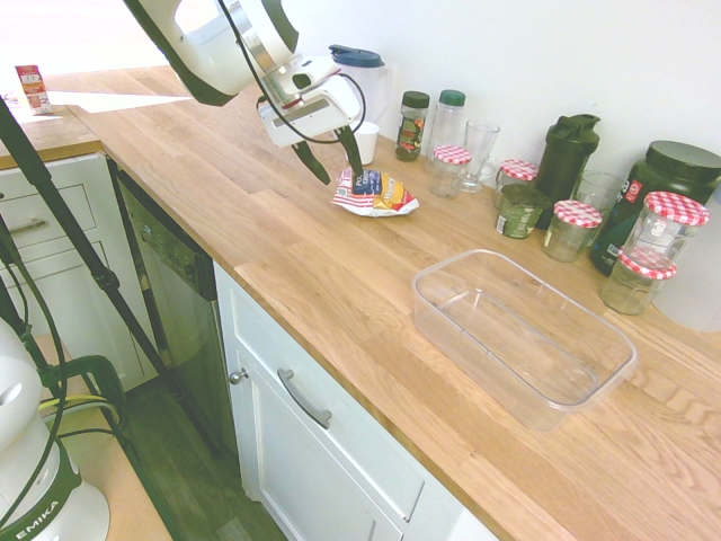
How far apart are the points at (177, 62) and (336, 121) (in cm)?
25.7
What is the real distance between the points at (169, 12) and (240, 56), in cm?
12.4
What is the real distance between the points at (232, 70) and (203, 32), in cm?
5.9
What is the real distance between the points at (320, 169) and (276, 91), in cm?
17.5
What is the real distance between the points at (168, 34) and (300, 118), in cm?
27.8
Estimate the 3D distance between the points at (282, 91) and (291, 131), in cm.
9.0
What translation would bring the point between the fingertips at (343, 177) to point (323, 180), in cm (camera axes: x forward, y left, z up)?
1.6, 3.8, -0.3
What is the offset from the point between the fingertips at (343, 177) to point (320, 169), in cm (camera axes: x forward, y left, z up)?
1.1, 4.4, 1.8
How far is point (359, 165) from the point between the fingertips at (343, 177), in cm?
5.2
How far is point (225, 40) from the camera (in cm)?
58.4
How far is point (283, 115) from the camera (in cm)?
77.5
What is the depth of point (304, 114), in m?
0.748
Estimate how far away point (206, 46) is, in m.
0.587
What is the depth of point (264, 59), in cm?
60.7
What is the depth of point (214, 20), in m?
0.592
